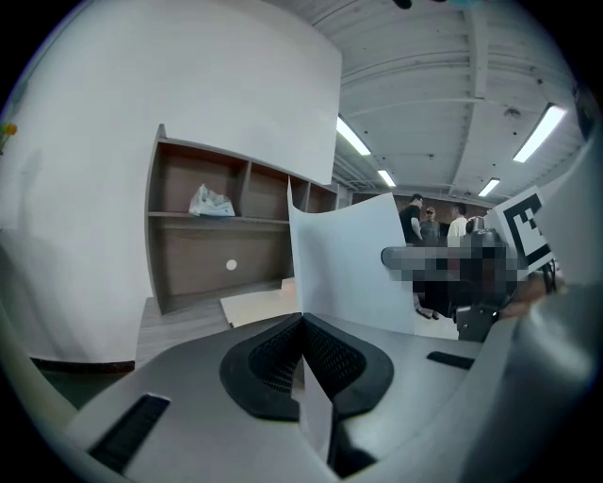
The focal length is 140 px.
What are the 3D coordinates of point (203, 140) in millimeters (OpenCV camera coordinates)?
(-377, -404, 421)

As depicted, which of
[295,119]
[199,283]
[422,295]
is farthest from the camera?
[295,119]

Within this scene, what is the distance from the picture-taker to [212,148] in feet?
1.185

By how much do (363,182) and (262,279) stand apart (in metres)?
5.083

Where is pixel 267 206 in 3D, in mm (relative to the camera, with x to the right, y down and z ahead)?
(-166, -186, 688)

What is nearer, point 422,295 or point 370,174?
point 422,295

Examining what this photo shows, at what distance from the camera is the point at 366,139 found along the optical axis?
2.383 m

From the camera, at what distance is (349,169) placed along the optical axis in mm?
3902

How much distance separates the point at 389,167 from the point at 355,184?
158.0cm

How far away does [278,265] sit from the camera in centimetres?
81.8

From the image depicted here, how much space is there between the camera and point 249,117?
1.652 ft

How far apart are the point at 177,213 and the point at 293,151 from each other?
25.42 inches

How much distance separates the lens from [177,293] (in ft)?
1.538

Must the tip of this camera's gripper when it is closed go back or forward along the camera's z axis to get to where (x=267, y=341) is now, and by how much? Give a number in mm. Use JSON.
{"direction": "back", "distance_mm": 43}

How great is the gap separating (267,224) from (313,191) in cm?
38.5

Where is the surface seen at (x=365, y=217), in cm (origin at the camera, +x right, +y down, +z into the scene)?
(7.6, -3.0, 15.7)

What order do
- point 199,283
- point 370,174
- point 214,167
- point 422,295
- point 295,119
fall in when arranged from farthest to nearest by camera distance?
point 370,174 → point 295,119 → point 199,283 → point 214,167 → point 422,295

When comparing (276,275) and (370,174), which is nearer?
(276,275)

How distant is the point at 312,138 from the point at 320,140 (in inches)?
3.40

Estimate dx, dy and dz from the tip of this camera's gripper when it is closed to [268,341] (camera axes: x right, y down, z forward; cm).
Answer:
(-2.6, 0.0, -4.2)

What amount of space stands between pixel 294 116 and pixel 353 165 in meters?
3.789

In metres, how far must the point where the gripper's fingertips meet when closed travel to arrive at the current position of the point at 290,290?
0.628

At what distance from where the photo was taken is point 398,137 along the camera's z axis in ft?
6.590

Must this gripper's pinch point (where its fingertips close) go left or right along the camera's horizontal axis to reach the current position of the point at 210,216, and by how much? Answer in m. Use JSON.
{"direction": "left", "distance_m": 0.291}

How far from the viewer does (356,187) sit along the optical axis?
498.1cm

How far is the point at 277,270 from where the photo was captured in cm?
82.0
